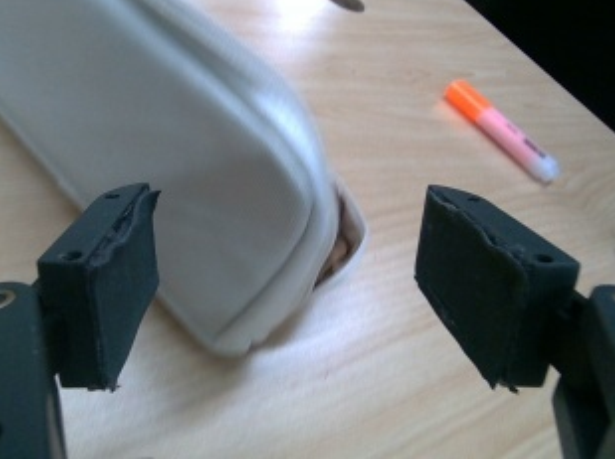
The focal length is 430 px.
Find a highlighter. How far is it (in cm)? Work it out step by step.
Pixel: (500, 130)
Edges: (450, 84), (554, 177)
Span in pixels = sqrt((554 - 450)^2 + (177 - 84)^2) = 140 px
True span ≈ 12.2 cm
Distance from the camera = focal length * true span / span in pixels = 430 * 12.2 / 140 = 37.5 cm
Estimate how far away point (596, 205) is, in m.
0.379
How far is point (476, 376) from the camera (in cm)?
22.7
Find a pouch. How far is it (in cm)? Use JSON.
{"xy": [168, 152], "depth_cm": 15.9}
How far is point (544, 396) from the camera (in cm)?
23.2
